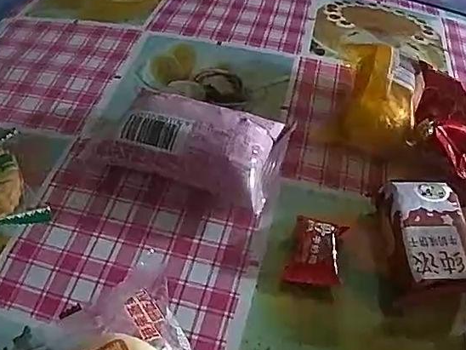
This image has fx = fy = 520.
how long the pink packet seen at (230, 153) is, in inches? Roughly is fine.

Approximately 4 in

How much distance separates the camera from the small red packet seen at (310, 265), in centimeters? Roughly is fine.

Approximately 25 cm

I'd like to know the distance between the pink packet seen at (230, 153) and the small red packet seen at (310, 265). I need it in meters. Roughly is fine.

Approximately 0.07 m

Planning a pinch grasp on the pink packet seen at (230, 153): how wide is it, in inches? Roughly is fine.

Approximately 2 in

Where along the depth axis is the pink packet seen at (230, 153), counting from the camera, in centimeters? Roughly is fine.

Approximately 27 cm

